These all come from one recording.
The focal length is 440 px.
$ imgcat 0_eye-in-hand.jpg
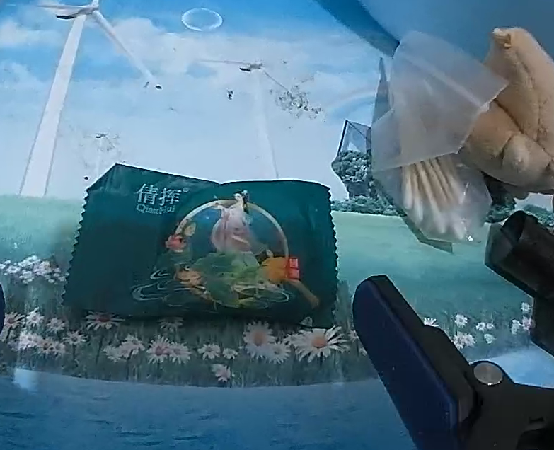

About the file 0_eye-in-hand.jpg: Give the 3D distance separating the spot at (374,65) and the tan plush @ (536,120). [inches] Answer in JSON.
{"result_in": 4.2}

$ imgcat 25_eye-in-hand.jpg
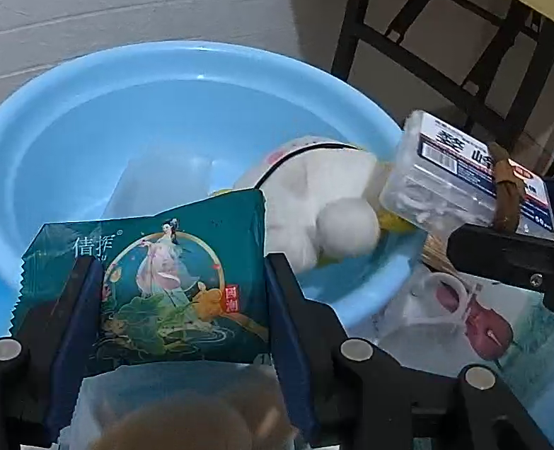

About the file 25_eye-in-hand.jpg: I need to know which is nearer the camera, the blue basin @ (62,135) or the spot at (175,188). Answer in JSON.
{"result": "blue basin @ (62,135)"}

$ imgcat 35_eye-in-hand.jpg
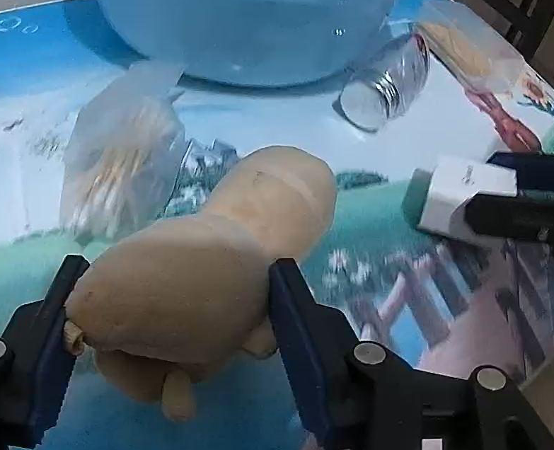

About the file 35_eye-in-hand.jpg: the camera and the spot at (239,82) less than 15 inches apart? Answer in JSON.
{"result": true}

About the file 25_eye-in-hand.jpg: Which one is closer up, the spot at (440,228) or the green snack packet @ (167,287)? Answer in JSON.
{"result": "green snack packet @ (167,287)"}

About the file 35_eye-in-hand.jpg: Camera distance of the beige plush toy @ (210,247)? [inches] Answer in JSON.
{"result_in": 4.3}

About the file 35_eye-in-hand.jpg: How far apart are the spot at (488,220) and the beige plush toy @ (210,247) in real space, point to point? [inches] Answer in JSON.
{"result_in": 5.0}

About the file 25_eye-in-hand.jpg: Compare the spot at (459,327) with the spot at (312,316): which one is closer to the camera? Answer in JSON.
{"result": "spot at (312,316)"}

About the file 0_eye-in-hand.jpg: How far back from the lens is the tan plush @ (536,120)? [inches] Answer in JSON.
{"result_in": 4.9}

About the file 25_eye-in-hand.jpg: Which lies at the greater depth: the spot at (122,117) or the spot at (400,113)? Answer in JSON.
{"result": "spot at (400,113)"}

